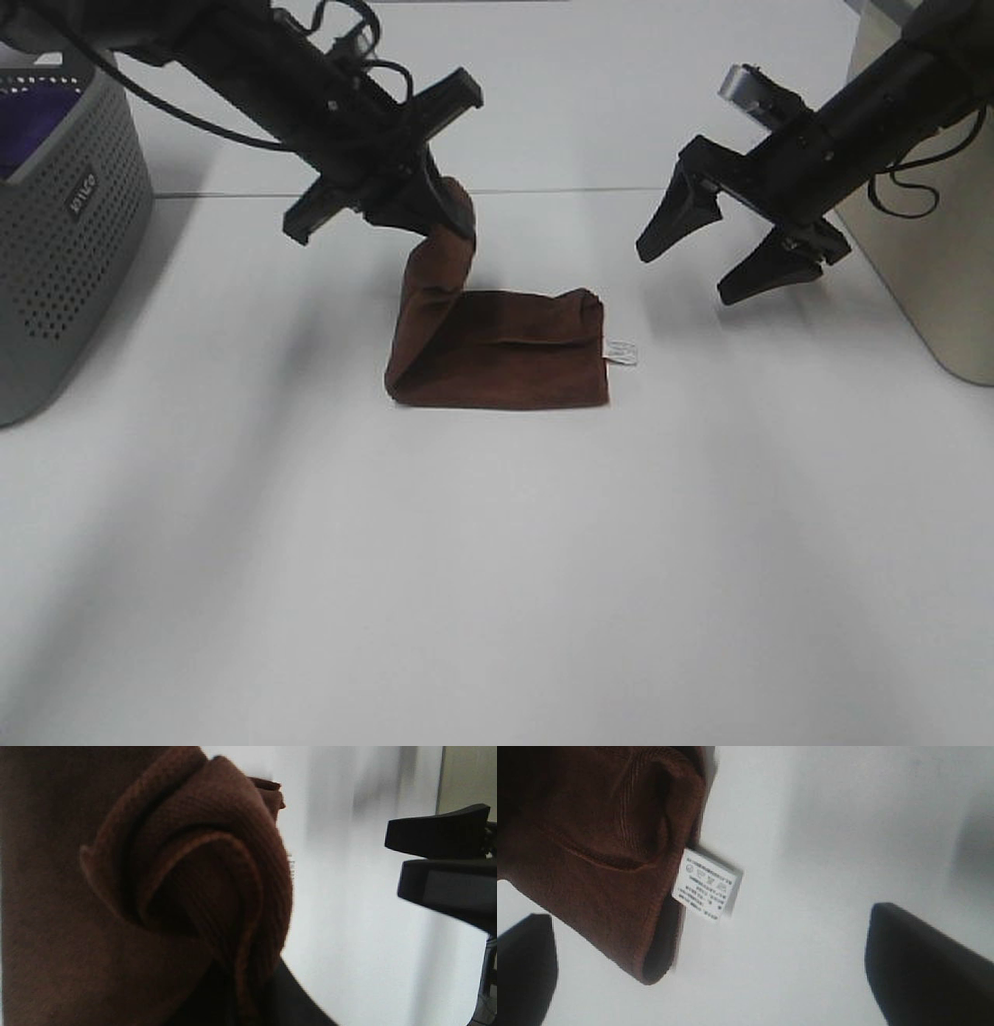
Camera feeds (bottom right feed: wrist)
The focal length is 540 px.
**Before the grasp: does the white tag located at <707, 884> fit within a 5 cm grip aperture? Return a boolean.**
True

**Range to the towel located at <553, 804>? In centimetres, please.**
26.6 cm

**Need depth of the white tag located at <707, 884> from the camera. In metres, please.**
0.234 m

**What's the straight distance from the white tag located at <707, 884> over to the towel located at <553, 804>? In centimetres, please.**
9.0 cm

